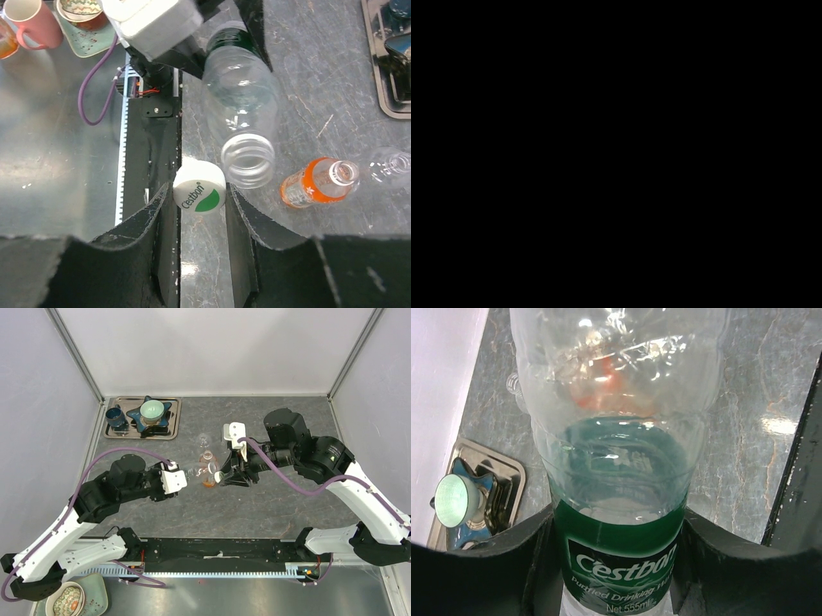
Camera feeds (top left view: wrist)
From the look of it, the white bottle cap seen at column 199, row 186 is 5.2 in from the camera.
In this image, the uncapped orange bottle seen at column 315, row 183 sits on the gripper's right.
The gripper's remaining advance to be level with the uncapped orange bottle seen at column 315, row 183 is 4.1 in.
